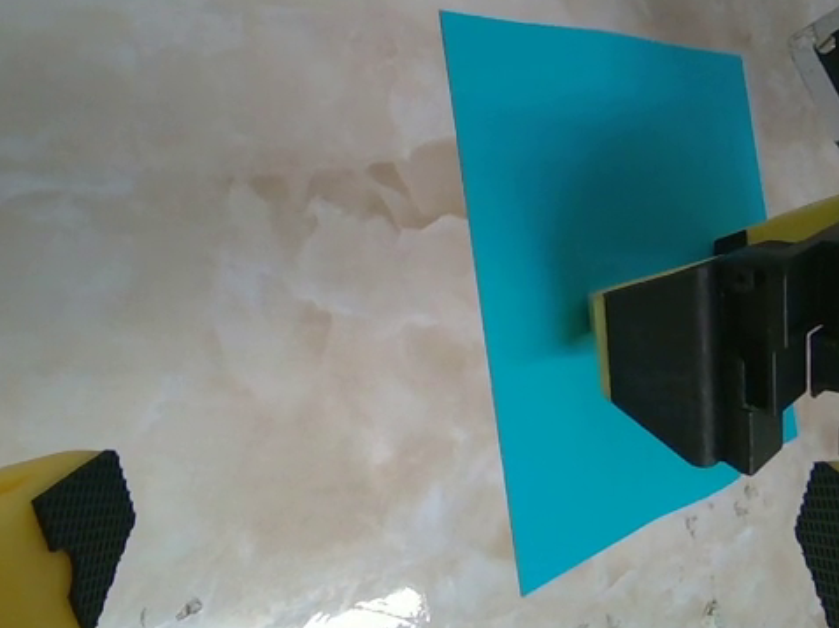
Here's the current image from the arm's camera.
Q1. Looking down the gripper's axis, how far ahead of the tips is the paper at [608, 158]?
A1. 18.7 centimeters

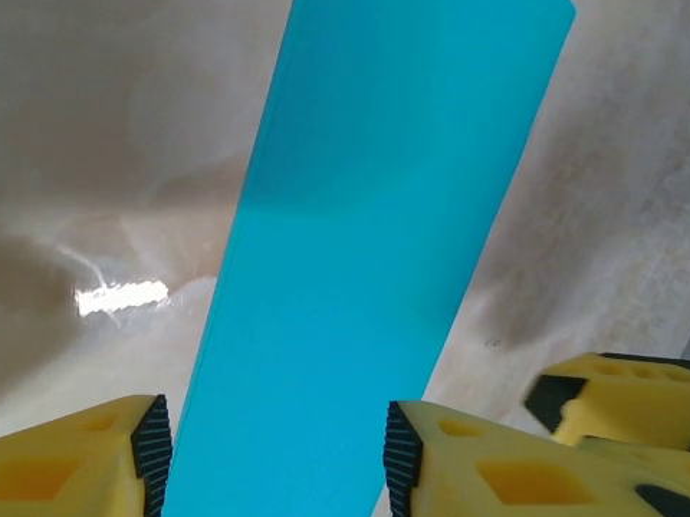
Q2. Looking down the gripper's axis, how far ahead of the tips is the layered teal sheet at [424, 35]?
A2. 6.3 centimeters

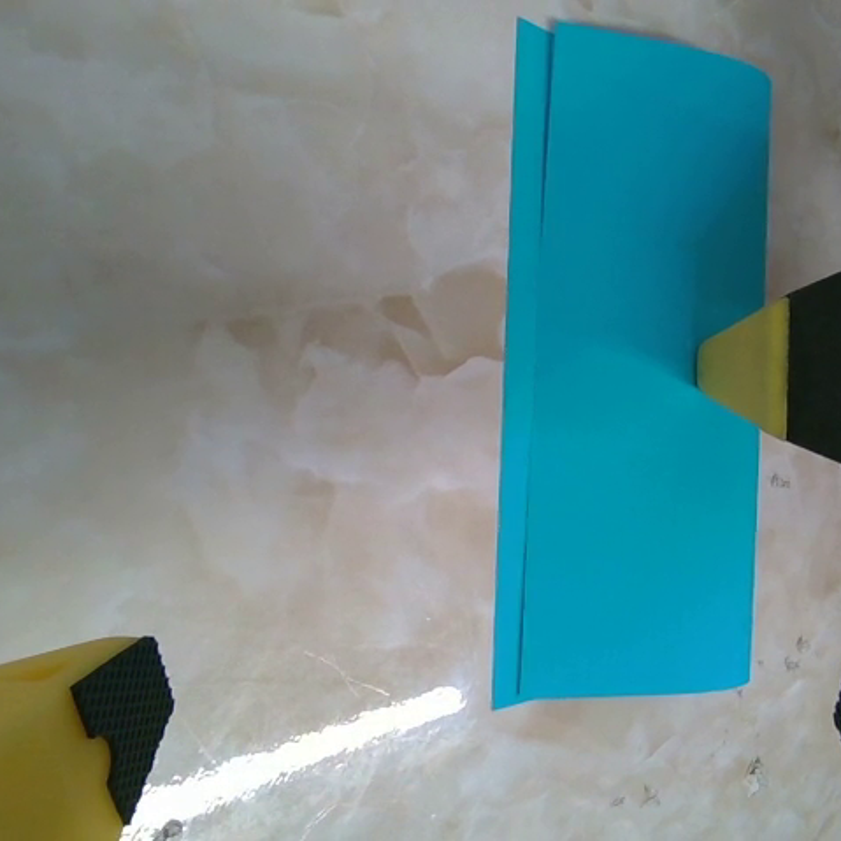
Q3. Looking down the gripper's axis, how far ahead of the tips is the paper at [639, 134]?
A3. 15.1 centimeters

